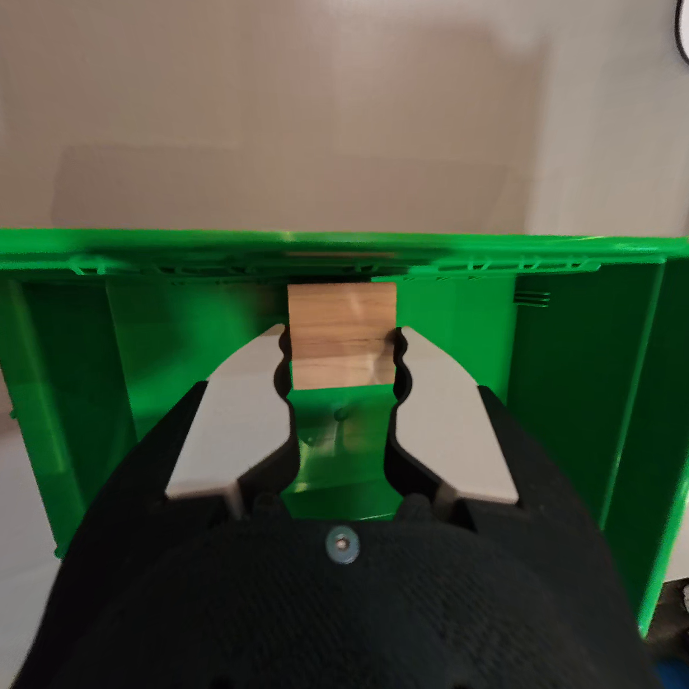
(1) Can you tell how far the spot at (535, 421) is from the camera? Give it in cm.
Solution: 20.1 cm.
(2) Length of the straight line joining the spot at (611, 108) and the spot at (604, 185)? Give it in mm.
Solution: 46 mm.
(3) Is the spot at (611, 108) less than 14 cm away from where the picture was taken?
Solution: No.
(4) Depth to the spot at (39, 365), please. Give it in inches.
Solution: 4.8 in.
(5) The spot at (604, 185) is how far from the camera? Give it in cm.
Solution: 20.1 cm.
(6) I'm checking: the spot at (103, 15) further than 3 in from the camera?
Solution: Yes.
